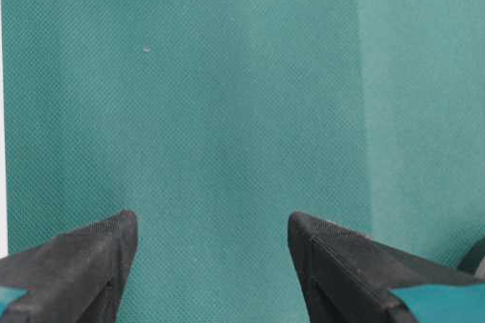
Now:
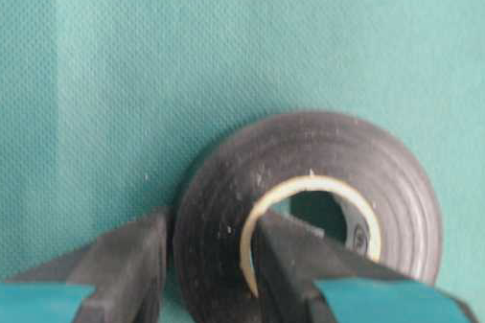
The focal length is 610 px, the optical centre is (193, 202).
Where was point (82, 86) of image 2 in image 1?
[386, 206]
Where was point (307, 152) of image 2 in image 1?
out of view
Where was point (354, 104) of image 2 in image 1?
out of view
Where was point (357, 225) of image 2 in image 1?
out of view
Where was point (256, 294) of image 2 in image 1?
moved
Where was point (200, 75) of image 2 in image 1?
[465, 193]
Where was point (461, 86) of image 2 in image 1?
out of view
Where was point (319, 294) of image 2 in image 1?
on the gripper
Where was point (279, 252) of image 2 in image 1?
on the gripper
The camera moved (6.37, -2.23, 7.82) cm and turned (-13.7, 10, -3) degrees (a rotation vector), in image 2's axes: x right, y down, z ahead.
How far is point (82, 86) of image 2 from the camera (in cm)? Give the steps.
Same point in image 1: (386, 206)
Lens distortion: small
With the camera's turn undone = (386, 206) rotated by (13.7, -10, 3) degrees = (280, 67)
Parallax in x = 280 - 82 = 198 px
Pixels from centre = 280 - 193 = 87 px
Depth = (focal length * move right - pixels from centre * move ahead) / parallax = (610 * 6.37 - 87 * 7.82) / 198 = (3885.7 - 680.34) / 198 = 3205.36 / 198 = 16.2 cm
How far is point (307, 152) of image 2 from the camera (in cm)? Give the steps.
Same point in image 1: out of view, so can't triangulate
Estimated depth ~ 14.5 cm
